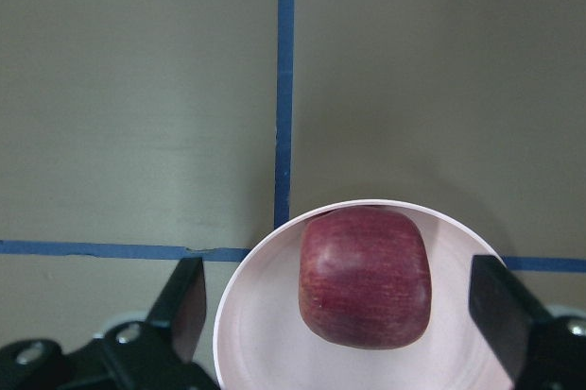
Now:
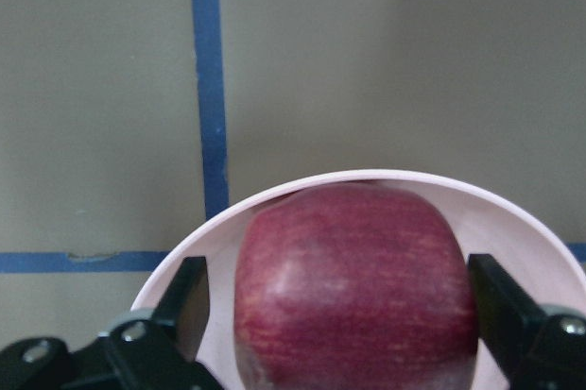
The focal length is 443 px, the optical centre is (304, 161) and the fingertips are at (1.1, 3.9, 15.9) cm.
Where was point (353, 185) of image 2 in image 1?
[367, 207]
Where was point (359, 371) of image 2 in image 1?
[366, 299]
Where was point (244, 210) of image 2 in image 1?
[301, 220]
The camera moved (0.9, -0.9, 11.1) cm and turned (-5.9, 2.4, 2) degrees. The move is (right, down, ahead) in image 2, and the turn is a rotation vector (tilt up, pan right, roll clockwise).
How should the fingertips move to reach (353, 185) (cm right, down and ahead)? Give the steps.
Match in image 1: (367, 207)
Lens distortion: small
Without the rotation = (367, 207) rotated by (5.9, -2.4, -2) degrees = (349, 159)
Shift in y = 159 − 185 = -26 px
Pixels from centre = 159 − 161 = -2 px
Depth = (focal length × move down − pixels from centre × move ahead) ÷ shift = (443 × (-0.9) − (-2) × 11.1) ÷ (-26) = (-398.7 − (-22.2)) ÷ (-26) = -376.5 ÷ (-26) = 14.5 cm
Right of the camera = (x − centre x) × depth ÷ focal length = (353 − 304) × 14.5 ÷ 443 = 1.6 cm
Down from the camera = (y − centre y) × depth ÷ focal length = (185 − 161) × 14.5 ÷ 443 = 0.8 cm
Offset = (right, down, depth) − fingertips = (1.6, 0.8, 14.5) − (1.1, 3.9, 15.9) = (0.5, -3.1, -1.4) cm
Between the fingers? no
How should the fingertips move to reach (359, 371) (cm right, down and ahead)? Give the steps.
Match in image 1: (366, 299)
Lens distortion: small
Without the rotation = (366, 299) rotated by (5.9, -2.4, -2) degrees = (350, 248)
Shift in y = 248 − 371 = -123 px
Pixels from centre = 248 − 161 = 87 px
Depth = (focal length × move down − pixels from centre × move ahead) ÷ shift = (443 × (-0.9) − 87 × 11.1) ÷ (-123) = (-398.7 − 965.7) ÷ (-123) = -1364.4 ÷ (-123) = 11.1 cm
Right of the camera = (x − centre x) × depth ÷ focal length = (359 − 304) × 11.1 ÷ 443 = 1.4 cm
Down from the camera = (y − centre y) × depth ÷ focal length = (371 − 161) × 11.1 ÷ 443 = 5.3 cm
Offset = (right, down, depth) − fingertips = (1.4, 5.3, 11.1) − (1.1, 3.9, 15.9) = (0.3, 1.4, -4.8) cm
Between the fingers? no
